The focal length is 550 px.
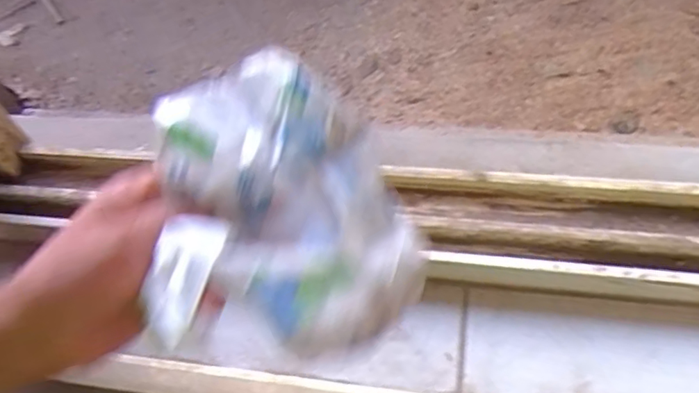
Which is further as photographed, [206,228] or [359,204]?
[359,204]

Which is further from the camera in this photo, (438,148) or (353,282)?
(438,148)

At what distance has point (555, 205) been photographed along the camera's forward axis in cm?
46.0

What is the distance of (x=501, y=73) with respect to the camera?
214.3 cm

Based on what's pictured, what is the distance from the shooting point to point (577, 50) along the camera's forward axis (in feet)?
7.095

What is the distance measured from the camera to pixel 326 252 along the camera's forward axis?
0.913 ft

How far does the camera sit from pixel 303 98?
310 mm

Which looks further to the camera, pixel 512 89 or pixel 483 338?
pixel 512 89

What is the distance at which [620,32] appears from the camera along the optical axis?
7.149 feet

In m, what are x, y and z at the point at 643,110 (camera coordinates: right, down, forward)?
(1.034, -0.301, 1.939)

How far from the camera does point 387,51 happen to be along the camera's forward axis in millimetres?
2261

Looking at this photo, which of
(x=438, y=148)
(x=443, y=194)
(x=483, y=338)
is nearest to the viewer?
(x=483, y=338)

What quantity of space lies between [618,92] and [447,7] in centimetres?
81.3

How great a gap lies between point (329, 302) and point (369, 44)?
215.0 centimetres

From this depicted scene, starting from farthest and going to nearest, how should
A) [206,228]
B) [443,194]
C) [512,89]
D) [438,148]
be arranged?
[512,89] > [438,148] > [443,194] > [206,228]

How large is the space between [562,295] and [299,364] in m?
0.215

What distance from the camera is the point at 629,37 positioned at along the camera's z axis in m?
2.157

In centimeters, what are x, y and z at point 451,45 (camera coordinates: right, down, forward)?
(42.3, -62.3, 227.6)

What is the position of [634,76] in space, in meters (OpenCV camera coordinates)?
(1.056, -0.447, 2.048)

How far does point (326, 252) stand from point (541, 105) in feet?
6.323

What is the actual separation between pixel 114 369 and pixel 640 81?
2099 mm

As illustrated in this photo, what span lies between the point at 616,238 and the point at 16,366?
40.0cm

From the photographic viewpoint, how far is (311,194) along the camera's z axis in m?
0.317
